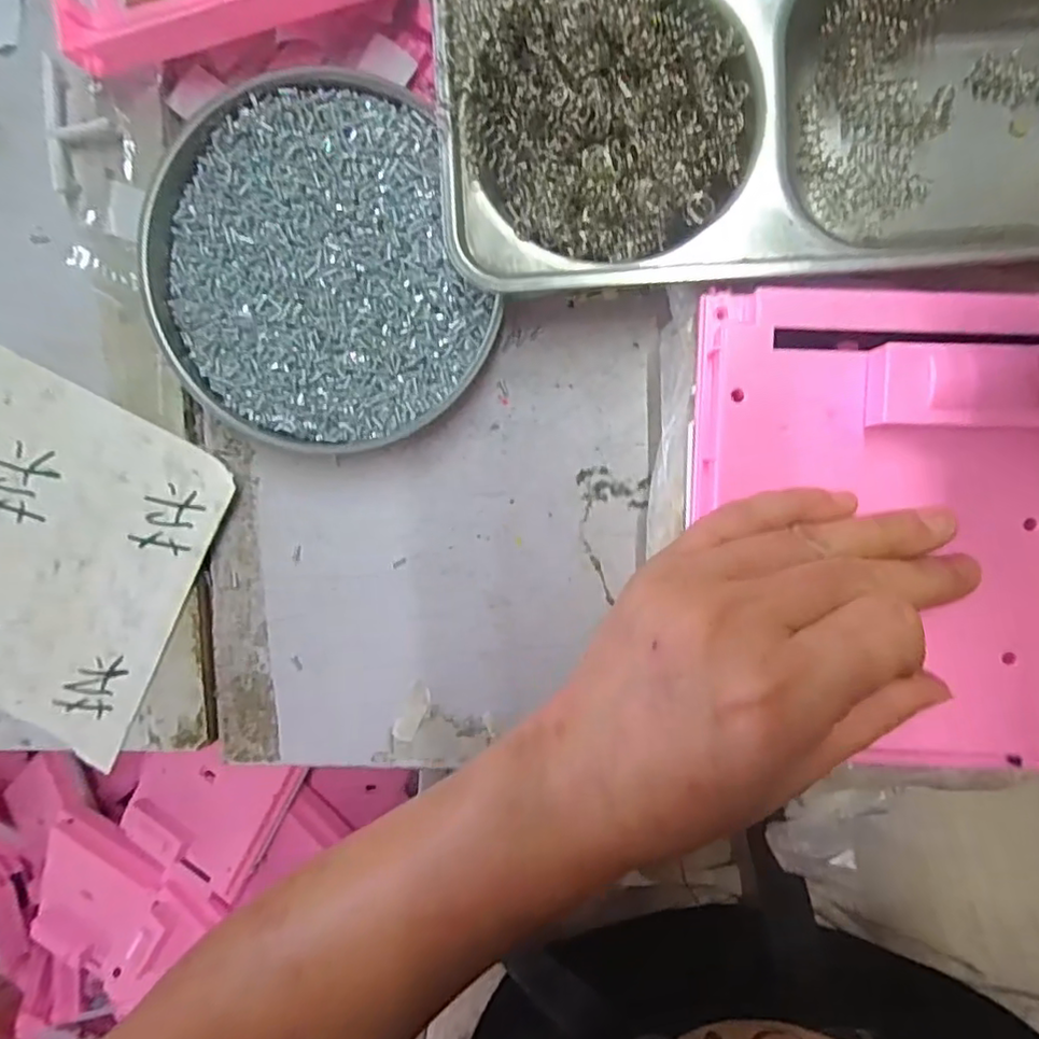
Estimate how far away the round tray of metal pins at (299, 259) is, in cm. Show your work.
Edges: (319, 68), (319, 453)
Physical size ~ 15.1 cm
Apparent size = 453 - 68 = 385 px
Focal length ~ 670 px
Distance from the camera = focal length * physical size / apparent size = 670 * 15.1 / 385 = 26.3 cm
